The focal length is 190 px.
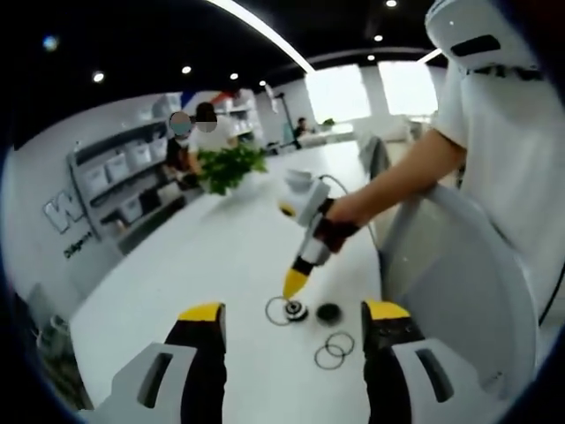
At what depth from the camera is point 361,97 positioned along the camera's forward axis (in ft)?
12.88

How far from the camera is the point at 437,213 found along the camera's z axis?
231mm

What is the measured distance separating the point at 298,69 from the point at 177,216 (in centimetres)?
515.1

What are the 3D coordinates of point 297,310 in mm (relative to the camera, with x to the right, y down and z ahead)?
(16, 159, 294)

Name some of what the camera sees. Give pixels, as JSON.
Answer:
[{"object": "ring", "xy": [276, 312]}]

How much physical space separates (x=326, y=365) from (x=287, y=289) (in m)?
0.13

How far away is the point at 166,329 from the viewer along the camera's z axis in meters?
0.31

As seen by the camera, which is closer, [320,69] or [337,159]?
[337,159]

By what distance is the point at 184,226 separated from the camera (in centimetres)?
88.1

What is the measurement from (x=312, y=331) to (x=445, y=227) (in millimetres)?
266

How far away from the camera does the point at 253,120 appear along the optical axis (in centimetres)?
418.6

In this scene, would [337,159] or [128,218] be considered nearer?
[337,159]

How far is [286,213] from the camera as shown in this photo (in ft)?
0.99

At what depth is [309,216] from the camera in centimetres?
28.7

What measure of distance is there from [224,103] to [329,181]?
323.9cm

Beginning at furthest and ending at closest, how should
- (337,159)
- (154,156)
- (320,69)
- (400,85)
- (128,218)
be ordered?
(320,69) → (400,85) → (154,156) → (128,218) → (337,159)

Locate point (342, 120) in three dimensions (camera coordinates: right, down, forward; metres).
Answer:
(1.412, -2.568, 4.382)

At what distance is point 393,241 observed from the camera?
353 millimetres
